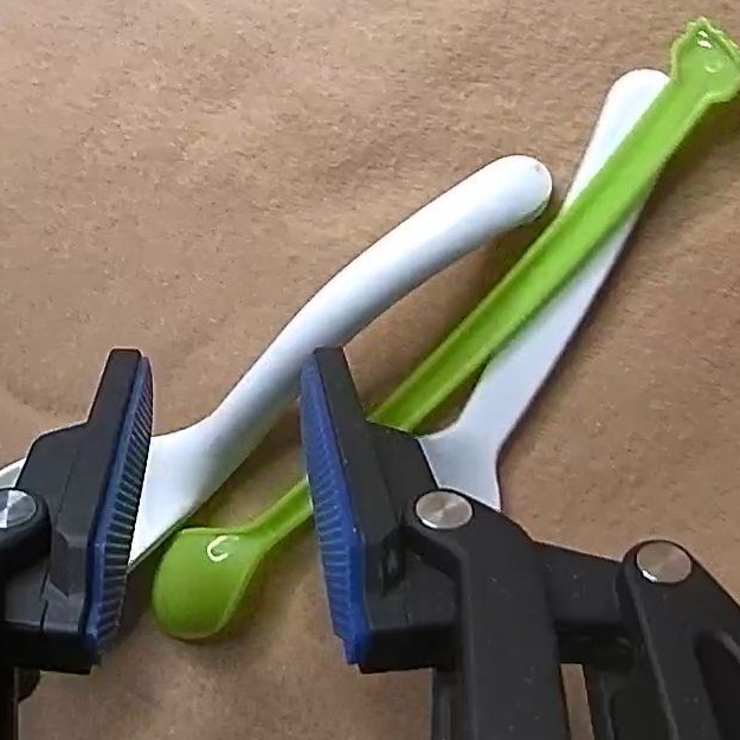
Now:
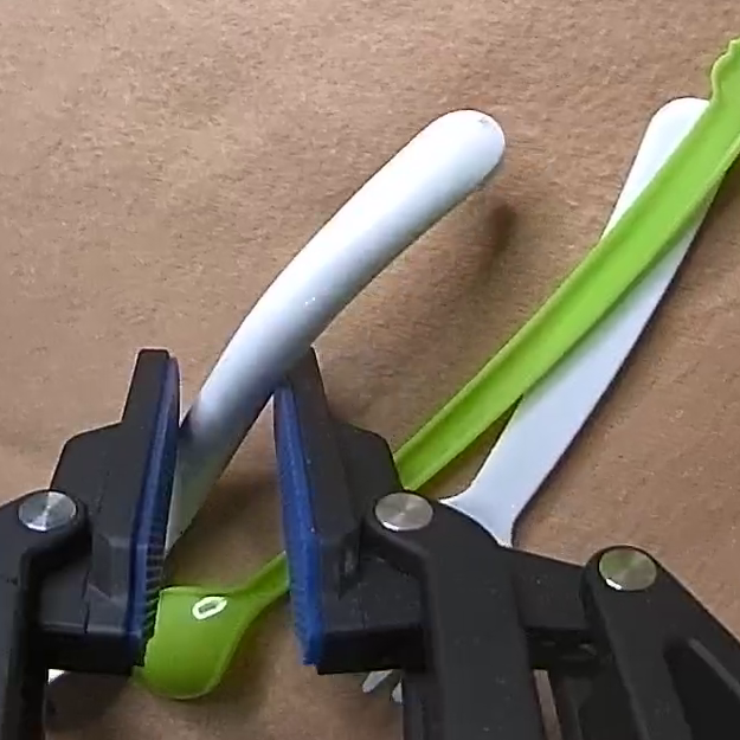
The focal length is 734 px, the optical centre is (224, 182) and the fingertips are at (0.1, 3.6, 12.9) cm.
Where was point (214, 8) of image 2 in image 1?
[231, 5]
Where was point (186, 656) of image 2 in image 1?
[198, 595]
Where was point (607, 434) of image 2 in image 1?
[580, 370]
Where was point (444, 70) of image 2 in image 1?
[431, 53]
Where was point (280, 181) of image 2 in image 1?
[289, 156]
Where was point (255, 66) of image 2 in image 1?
[266, 55]
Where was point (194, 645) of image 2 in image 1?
[206, 585]
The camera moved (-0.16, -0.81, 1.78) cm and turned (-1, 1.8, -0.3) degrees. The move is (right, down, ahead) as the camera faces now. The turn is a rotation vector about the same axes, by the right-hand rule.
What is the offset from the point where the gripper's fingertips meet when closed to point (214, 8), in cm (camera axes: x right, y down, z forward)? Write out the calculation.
Match in image 1: (231, 5)
Lens distortion: small
Corrected for the turn = (231, 5) rotated by (1, -1.8, 0.3) degrees = (209, -9)
Shift in y = -9 - 8 = -17 px
Pixels from centre = -9 - 182 = -191 px
Depth = (focal length × move down - pixels from centre × move ahead) / shift = (734 × (-0.81) - (-191) × 1.78) / (-17) = (-594.54 - (-339.98)) / (-17) = -254.56 / (-17) = 15.0 cm
Right of the camera = (x - centre x) × depth / focal length = (214 - 224) × 15.0 / 734 = -0.2 cm
Down from the camera = (y - centre y) × depth / focal length = (8 - 182) × 15.0 / 734 = -3.6 cm
Offset = (right, down, depth) - fingertips = (-0.2, -3.6, 15.0) - (0.1, 3.6, 12.9) = (-0.3, -7.2, 2.1) cm
Between the fingers? no
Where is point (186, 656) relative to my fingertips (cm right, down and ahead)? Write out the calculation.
Match in image 1: (198, 595)
Lens distortion: too large to triangulate
Depth by eye ≈ 12.5 cm
Right of the camera ≈ -0.8 cm
Down from the camera ≈ 9.5 cm
Offset = (right, down, depth) - fingertips = (-0.8, 9.5, 12.5) - (0.1, 3.6, 12.9) = (-0.9, 5.9, -0.4) cm
Between the fingers? no
